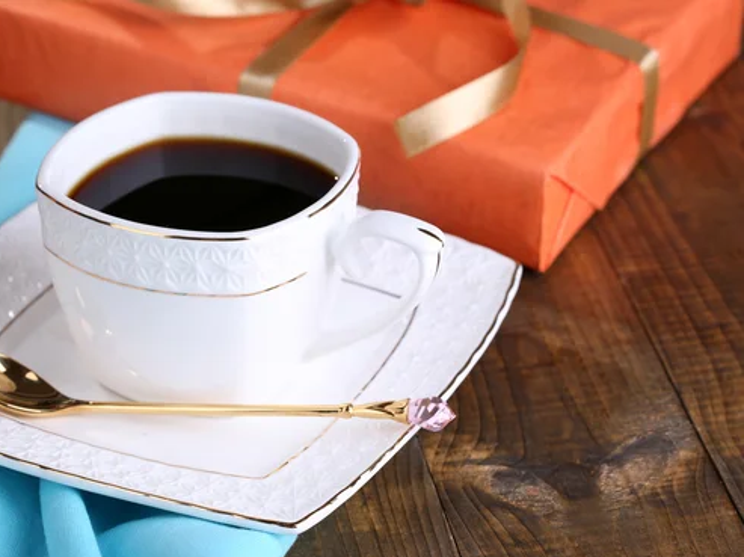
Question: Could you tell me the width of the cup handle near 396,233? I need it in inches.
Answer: 1.0 inches.

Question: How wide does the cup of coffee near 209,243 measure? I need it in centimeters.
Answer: 7.7 centimeters.

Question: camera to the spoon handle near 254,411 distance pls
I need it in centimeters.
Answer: 45.2 centimeters.

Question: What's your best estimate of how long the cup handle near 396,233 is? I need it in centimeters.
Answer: 4.3 centimeters.

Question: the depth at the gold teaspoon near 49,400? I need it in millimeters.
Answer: 459 millimeters.

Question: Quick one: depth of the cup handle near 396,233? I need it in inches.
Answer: 17.6 inches.

